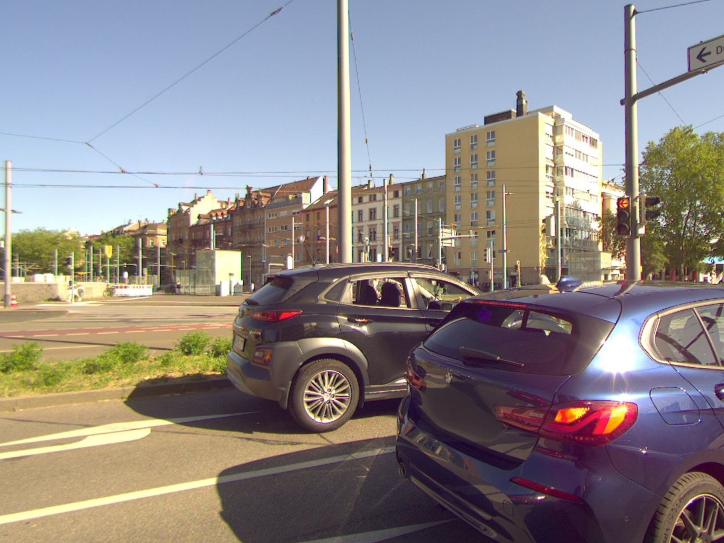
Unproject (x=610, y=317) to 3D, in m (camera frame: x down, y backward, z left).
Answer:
(0.20, -2.33, -1.15)

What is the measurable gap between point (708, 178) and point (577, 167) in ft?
65.0

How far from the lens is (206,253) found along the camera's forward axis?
51.7 m

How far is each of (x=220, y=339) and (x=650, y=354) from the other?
26.5 ft

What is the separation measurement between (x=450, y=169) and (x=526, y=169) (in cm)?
1291

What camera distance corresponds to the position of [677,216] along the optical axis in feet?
194

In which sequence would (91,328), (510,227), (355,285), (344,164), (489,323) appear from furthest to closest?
(510,227)
(91,328)
(344,164)
(355,285)
(489,323)

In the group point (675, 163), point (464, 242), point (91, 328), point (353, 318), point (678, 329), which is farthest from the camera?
point (464, 242)

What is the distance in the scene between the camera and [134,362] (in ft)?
28.5

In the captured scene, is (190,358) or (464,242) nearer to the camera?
(190,358)

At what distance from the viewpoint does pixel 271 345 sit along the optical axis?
482cm

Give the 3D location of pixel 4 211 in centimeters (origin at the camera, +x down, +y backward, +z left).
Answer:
(-291, -2818, 1788)

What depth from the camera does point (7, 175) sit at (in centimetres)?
2825

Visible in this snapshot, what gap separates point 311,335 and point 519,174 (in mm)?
68793

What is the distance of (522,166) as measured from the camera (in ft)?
225

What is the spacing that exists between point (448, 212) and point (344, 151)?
69.6 metres

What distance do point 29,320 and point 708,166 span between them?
64.1 meters

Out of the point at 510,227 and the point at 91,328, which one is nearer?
the point at 91,328

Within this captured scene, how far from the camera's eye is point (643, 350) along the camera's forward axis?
3.63 meters

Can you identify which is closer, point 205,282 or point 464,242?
point 205,282

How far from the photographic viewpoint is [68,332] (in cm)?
1413

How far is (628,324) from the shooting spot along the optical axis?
97.8 inches

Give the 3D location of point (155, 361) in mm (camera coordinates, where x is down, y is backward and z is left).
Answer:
(1330, -8425, 3166)
